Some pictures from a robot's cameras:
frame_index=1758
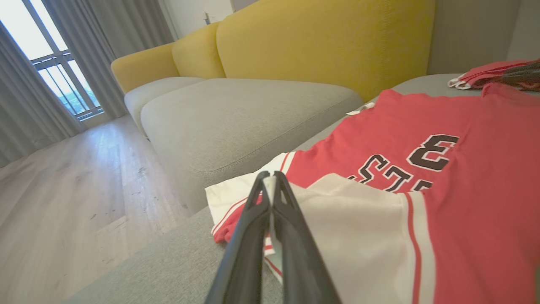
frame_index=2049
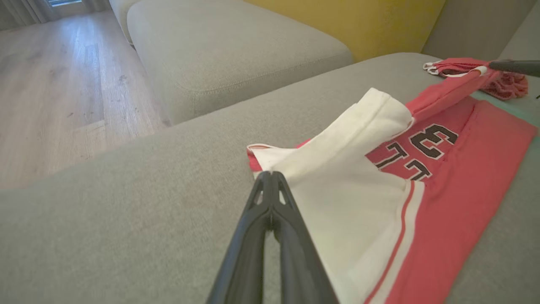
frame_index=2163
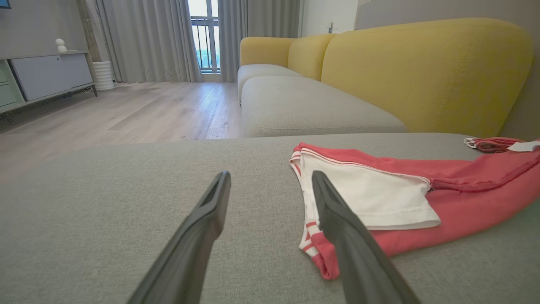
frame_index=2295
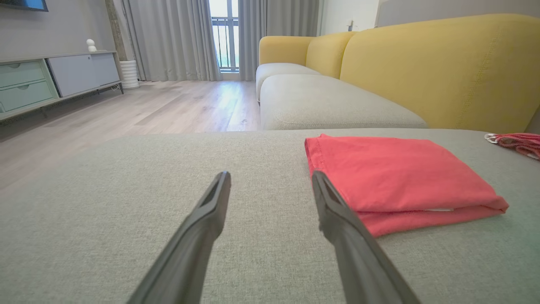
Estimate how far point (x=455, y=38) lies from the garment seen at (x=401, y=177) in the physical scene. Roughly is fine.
74 centimetres

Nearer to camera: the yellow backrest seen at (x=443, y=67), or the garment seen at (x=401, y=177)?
The garment

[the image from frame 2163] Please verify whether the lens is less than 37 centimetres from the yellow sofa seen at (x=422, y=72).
No

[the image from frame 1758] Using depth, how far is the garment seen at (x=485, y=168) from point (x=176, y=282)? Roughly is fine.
30 centimetres

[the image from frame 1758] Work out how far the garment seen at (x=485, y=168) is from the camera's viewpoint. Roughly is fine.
18 centimetres

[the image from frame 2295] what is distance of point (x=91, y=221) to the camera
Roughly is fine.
22 centimetres

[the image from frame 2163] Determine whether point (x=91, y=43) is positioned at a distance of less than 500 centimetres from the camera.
Yes

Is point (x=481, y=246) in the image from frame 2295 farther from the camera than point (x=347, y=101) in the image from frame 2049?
No

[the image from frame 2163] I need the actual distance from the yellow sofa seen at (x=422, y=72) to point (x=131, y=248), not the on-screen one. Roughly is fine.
90 centimetres

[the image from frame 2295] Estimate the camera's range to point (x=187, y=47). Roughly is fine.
327 centimetres

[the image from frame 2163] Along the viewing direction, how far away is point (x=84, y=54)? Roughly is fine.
212 centimetres

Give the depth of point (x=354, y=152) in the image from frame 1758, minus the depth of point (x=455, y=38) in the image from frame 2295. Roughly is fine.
-37 centimetres

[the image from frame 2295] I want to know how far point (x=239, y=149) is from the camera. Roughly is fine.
36 centimetres

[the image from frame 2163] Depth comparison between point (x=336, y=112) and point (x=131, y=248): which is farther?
Point (x=336, y=112)

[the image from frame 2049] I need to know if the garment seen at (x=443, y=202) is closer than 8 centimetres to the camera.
No

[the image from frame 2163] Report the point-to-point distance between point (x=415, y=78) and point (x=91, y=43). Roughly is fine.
344 centimetres

